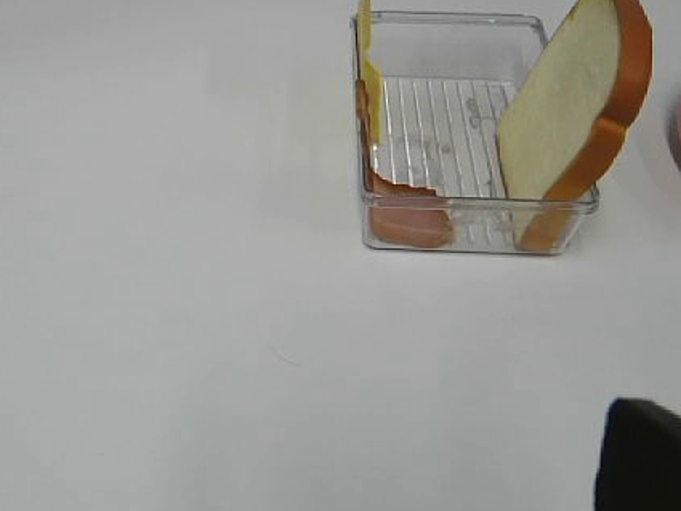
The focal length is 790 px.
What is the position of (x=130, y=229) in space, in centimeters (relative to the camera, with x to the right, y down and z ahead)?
(-12.7, -1.6, 47.0)

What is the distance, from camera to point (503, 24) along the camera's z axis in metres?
0.572

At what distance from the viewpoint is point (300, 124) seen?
1.805 ft

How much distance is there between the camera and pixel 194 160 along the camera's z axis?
51.5 cm

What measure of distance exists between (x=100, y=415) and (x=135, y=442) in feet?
0.079

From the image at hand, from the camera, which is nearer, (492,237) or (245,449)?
(245,449)

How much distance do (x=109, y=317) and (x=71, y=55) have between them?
250 mm

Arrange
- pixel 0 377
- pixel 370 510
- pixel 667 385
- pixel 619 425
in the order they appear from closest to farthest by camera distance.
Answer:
pixel 619 425
pixel 370 510
pixel 0 377
pixel 667 385

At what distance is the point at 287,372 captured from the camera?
1.362ft

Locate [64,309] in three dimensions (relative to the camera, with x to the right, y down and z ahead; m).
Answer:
(-0.152, 0.030, 0.427)

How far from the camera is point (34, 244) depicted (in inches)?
17.94

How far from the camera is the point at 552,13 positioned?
0.665 m

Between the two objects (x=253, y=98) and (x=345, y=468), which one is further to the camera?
(x=253, y=98)

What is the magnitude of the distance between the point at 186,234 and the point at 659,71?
38.8 cm

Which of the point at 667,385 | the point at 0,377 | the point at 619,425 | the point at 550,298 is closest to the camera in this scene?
the point at 619,425

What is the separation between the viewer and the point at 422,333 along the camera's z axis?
1.444ft

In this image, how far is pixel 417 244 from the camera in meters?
0.477

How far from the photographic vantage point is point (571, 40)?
0.468 meters

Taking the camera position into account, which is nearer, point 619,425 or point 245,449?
point 619,425

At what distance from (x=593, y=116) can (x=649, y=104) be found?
0.200 m

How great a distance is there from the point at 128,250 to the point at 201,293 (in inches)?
2.15

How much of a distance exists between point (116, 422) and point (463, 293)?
0.206 meters

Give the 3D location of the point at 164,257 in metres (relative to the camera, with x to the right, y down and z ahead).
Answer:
(-0.104, 0.001, 0.459)
